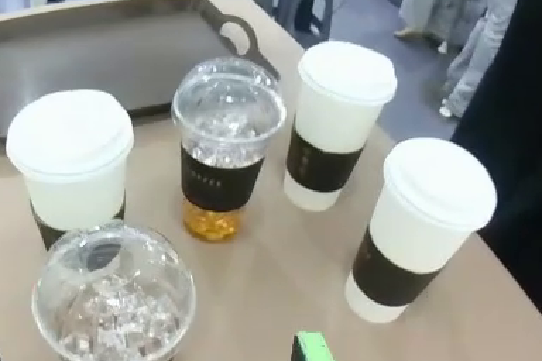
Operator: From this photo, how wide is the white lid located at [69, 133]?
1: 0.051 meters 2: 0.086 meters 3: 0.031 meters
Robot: 2
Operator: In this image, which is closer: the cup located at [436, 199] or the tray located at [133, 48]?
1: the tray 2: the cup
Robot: 2
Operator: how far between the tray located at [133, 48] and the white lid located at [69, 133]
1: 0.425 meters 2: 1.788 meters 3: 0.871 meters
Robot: 1
